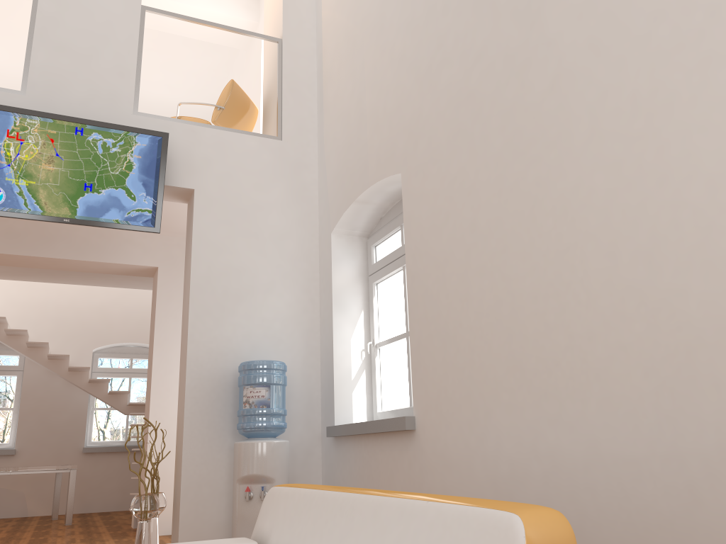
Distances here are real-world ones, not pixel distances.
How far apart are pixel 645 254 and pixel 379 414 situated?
3.05 metres

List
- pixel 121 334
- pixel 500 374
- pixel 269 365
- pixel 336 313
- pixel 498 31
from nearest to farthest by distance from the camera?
pixel 500 374 < pixel 498 31 < pixel 269 365 < pixel 336 313 < pixel 121 334

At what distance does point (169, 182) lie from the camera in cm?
527

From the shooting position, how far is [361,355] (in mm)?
5238

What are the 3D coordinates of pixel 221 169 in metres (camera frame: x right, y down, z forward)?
(-1.24, -0.90, 5.49)

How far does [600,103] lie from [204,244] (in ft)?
11.6

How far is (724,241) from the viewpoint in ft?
6.77

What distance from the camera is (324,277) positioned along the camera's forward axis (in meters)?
5.49

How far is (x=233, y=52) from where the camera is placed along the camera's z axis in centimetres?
588

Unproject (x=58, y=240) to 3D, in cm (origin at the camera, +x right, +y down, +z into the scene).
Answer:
(-344, -36, 710)

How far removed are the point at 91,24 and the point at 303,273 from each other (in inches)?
109

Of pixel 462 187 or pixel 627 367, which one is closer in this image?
pixel 627 367

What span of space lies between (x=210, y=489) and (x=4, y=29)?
4.01 meters

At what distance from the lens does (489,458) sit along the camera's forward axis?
3116 mm

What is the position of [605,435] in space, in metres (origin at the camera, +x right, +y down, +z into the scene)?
(0.95, 0.64, 2.45)

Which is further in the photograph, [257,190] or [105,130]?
[257,190]

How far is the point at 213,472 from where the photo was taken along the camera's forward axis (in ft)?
15.8

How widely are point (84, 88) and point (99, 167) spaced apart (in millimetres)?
797

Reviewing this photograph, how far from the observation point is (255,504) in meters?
4.50

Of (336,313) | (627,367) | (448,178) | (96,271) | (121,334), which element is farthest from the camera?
(121,334)

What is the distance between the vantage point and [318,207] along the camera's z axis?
19.0ft

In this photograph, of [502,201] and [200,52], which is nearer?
[502,201]

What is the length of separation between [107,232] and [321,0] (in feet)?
11.8
